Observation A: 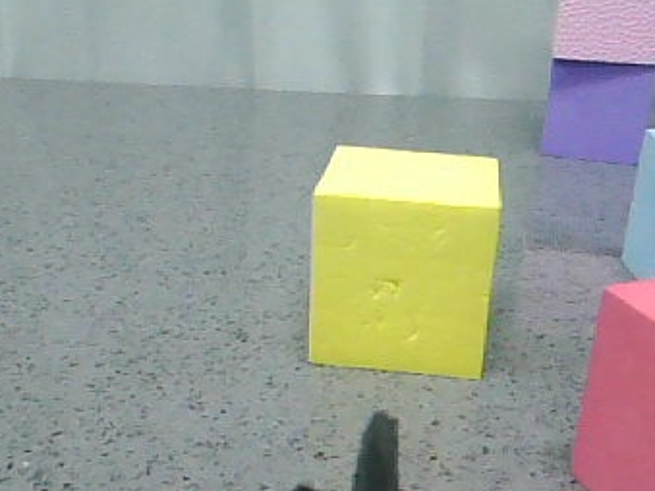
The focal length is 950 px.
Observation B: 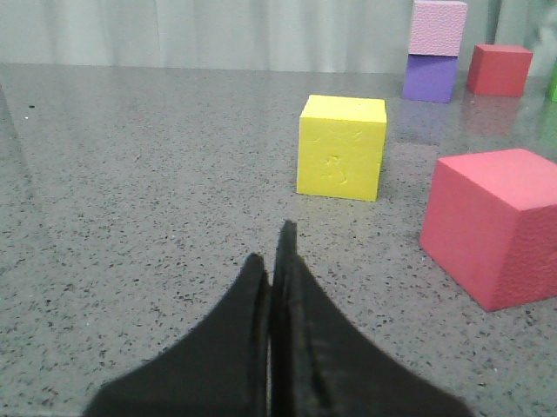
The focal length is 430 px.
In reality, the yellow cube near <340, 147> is 61 mm wide.
